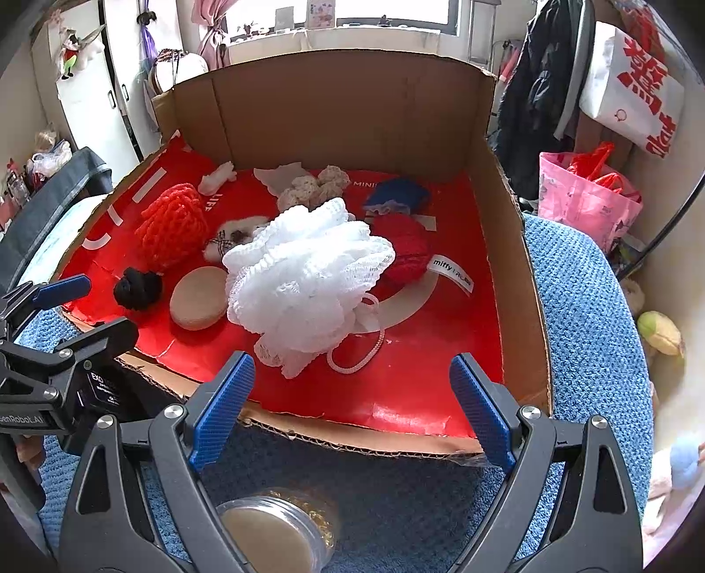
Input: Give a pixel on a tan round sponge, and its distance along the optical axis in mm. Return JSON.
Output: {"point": [198, 302], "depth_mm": 174}
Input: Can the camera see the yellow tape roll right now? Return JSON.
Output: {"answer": false}
